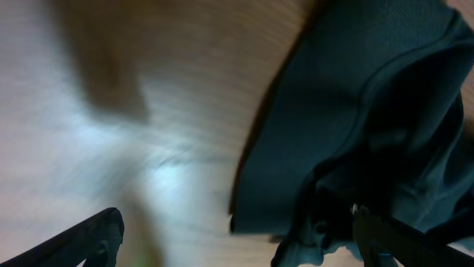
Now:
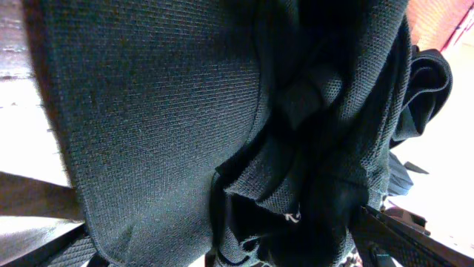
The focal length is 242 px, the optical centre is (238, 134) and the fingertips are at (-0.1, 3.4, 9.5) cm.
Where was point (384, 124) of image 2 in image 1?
[431, 161]
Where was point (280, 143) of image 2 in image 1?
[358, 163]
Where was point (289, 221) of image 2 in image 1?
[352, 215]
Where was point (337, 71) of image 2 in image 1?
[406, 126]
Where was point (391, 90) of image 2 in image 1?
[442, 144]
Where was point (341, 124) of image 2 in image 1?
[403, 157]
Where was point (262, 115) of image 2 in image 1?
[351, 142]
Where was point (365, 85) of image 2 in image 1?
[422, 136]
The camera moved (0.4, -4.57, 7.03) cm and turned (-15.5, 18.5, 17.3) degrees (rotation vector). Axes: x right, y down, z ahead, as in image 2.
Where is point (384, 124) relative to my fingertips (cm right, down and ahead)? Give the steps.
Same point in image 1: (431, 161)
Lens distortion: small
Without the rotation = (431, 161) rotated by (15.5, -18.5, -17.3) degrees = (321, 56)
Parallax in y = 56 - 124 = -68 px
Pixels from centre = 56 - 134 = -78 px
Depth = (focal length × move down - pixels from centre × move ahead) / parallax = (242 × (-4.57) - (-78) × 7.03) / (-68) = (-1105.94 - (-548.34)) / (-68) = -557.6 / (-68) = 8.2 cm
Right of the camera = (x - centre x) × depth / focal length = (384 - 238) × 8.2 / 242 = 4.9 cm
Down from the camera = (y - centre y) × depth / focal length = (124 - 134) × 8.2 / 242 = -0.3 cm
Offset = (right, down, depth) - fingertips = (4.9, -0.3, 8.2) - (-0.1, 3.4, 9.5) = (5.0, -3.7, -1.3) cm
Between the fingers? no
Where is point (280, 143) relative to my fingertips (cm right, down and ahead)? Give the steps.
Same point in image 1: (358, 163)
Lens distortion: small
Without the rotation = (358, 163) rotated by (15.5, -18.5, -17.3) degrees = (267, 75)
Parallax in y = 75 - 143 = -68 px
Pixels from centre = 75 - 134 = -59 px
Depth = (focal length × move down - pixels from centre × move ahead) / parallax = (242 × (-4.57) - (-59) × 7.03) / (-68) = (-1105.94 - (-414.77)) / (-68) = -691.17 / (-68) = 10.2 cm
Right of the camera = (x - centre x) × depth / focal length = (280 - 238) × 10.2 / 242 = 1.8 cm
Down from the camera = (y - centre y) × depth / focal length = (143 - 134) × 10.2 / 242 = 0.4 cm
Offset = (right, down, depth) - fingertips = (1.8, 0.4, 10.2) - (-0.1, 3.4, 9.5) = (1.9, -3.0, 0.7) cm
Between the fingers? no
